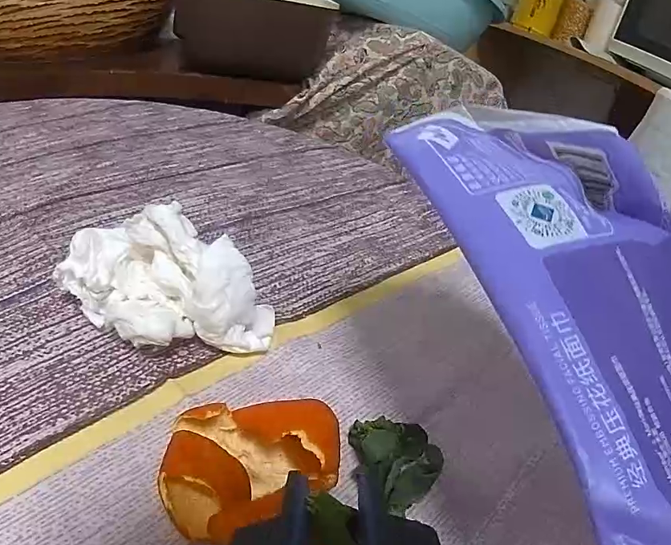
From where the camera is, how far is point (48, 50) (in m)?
0.59

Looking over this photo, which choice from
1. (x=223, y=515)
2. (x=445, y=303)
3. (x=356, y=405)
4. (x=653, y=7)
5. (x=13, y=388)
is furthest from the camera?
(x=653, y=7)

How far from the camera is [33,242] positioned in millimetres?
231

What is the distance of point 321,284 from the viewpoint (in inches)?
10.30

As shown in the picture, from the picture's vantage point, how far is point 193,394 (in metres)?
0.18

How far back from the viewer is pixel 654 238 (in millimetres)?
131

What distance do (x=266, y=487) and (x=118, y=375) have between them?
0.272ft

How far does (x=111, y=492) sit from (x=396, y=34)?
0.76m

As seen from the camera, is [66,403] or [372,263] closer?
[66,403]

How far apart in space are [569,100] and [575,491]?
1090 mm

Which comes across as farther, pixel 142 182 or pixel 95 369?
pixel 142 182

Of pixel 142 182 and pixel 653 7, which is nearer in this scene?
pixel 142 182

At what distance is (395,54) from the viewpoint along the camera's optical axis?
2.300 ft

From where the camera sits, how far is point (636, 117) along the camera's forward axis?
839 millimetres

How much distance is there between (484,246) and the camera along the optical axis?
12.2cm

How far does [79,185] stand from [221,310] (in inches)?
6.96

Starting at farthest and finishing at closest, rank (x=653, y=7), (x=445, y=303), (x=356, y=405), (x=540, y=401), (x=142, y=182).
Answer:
1. (x=653, y=7)
2. (x=142, y=182)
3. (x=445, y=303)
4. (x=540, y=401)
5. (x=356, y=405)

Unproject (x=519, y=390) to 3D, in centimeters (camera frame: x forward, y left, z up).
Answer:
(23.2, -9.3, -5.7)

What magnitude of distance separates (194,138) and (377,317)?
0.25 metres

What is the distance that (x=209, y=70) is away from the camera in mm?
657

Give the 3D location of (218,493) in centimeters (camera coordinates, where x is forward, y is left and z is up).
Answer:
(12.3, 3.3, -6.0)

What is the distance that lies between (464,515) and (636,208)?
12.6cm

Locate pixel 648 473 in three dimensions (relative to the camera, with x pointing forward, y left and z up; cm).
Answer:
(8.9, -7.2, -4.3)
